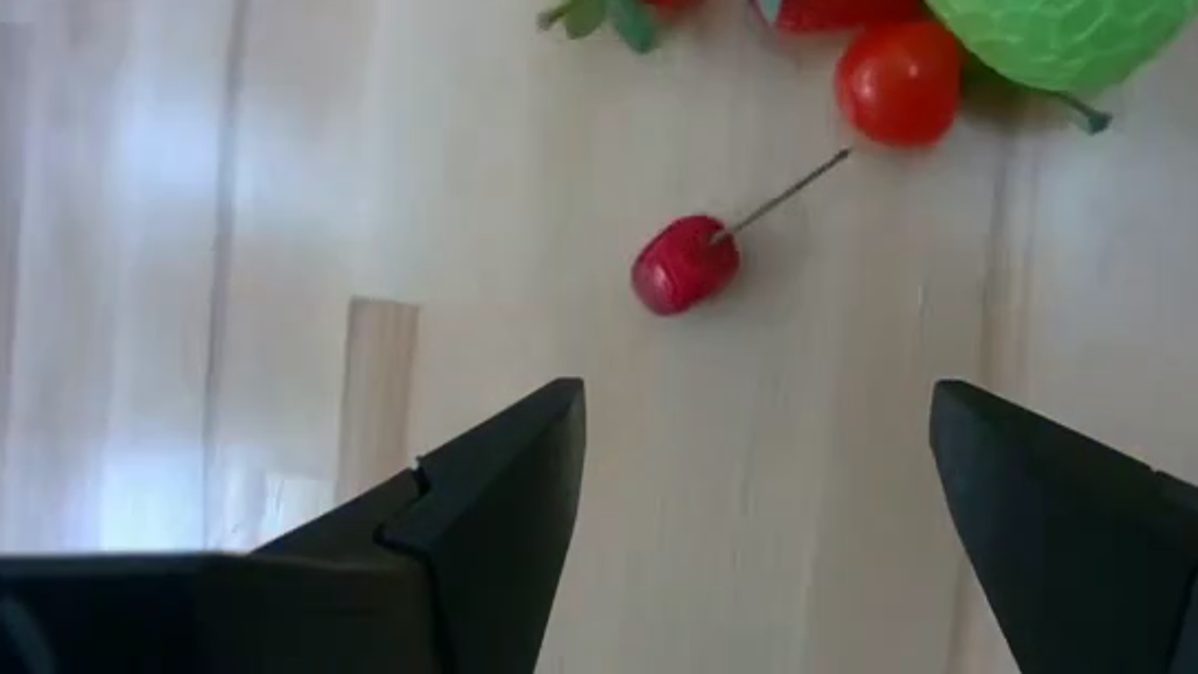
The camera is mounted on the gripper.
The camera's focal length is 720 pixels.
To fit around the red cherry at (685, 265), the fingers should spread 2.4 cm.
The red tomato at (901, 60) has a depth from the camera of 13.9 cm.
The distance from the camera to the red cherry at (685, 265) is 15.5 cm.
